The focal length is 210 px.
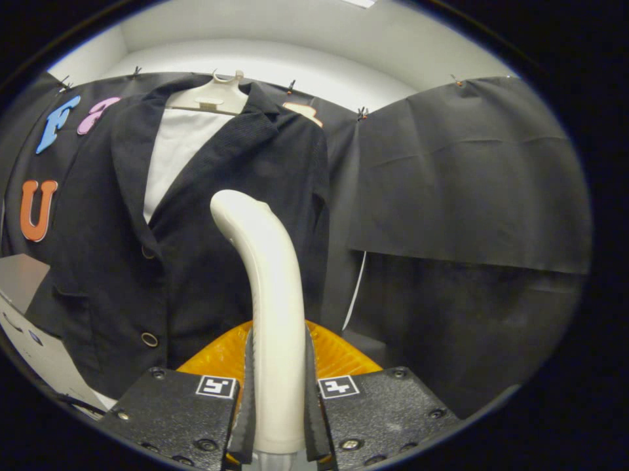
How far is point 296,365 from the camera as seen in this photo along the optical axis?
8.3cm

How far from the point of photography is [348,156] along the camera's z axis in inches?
34.76

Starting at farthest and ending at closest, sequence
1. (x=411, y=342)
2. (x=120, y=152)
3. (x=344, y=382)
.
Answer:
(x=411, y=342) > (x=120, y=152) > (x=344, y=382)

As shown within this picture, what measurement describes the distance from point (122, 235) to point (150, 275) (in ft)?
0.199

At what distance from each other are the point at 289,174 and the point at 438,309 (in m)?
0.578

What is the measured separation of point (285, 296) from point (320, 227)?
0.689 feet

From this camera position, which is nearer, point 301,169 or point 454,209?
point 301,169

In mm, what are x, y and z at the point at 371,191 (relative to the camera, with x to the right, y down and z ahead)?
(219, -188, 760)

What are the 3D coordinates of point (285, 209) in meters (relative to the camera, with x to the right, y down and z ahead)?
(-0.035, -0.038, 0.260)

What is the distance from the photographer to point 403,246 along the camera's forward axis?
59.1 cm

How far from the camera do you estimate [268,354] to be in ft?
0.278

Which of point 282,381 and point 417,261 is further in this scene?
point 417,261

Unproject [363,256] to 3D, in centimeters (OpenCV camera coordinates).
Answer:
(20.8, 10.1, 87.2)

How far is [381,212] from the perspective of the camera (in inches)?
27.40

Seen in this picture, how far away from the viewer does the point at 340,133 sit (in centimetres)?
86.5

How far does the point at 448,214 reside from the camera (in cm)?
47.6

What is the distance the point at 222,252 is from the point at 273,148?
0.552 feet

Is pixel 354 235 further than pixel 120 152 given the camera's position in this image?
Yes

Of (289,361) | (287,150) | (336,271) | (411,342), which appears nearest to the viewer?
(289,361)

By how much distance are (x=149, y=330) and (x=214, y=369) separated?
0.557 ft

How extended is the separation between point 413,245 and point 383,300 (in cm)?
29.0

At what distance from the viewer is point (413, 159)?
0.596m

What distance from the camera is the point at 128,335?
0.141 meters
